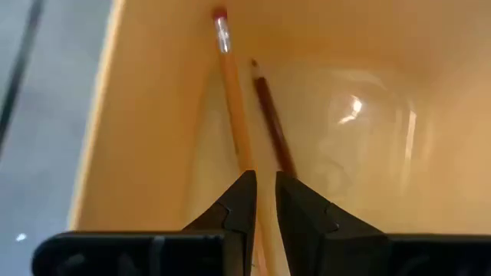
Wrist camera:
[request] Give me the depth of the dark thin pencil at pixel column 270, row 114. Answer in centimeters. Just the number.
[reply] 14.6
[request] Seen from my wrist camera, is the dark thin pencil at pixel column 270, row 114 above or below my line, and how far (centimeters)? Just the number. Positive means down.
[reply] -2.0
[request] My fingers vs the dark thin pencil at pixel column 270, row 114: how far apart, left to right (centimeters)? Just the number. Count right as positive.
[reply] 0.3
